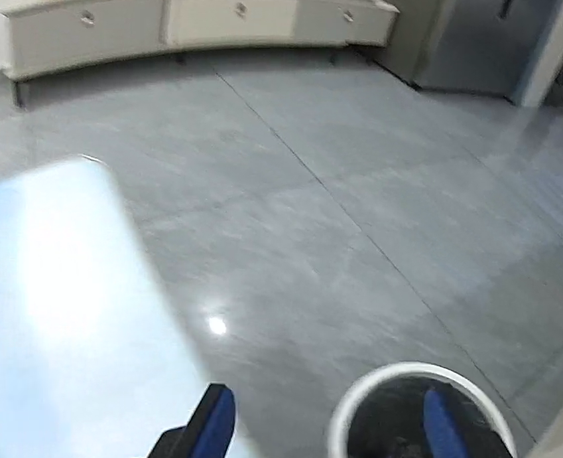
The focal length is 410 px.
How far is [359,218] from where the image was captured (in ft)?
3.665

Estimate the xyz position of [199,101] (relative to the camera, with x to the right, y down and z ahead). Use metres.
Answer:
(-0.315, -0.485, 1.480)

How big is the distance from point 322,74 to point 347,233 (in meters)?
1.126

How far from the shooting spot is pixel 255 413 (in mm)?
670

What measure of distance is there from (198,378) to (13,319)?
143 millimetres

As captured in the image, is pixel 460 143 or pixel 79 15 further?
pixel 460 143

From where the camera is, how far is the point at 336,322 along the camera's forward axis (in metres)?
0.846

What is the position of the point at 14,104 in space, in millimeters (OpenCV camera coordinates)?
(-1086, -536, 1343)

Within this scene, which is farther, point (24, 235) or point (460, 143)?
point (460, 143)

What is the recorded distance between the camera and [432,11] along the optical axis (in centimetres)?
171.6

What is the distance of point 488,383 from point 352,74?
1.649 meters

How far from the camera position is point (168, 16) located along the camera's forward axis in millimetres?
1437

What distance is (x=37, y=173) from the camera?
34.4cm

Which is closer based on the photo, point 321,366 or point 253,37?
point 321,366

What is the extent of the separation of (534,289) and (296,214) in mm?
743

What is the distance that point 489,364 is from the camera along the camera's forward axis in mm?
816

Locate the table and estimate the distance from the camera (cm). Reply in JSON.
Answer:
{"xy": [25, 303], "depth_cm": 24.9}

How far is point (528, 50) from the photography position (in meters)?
2.046
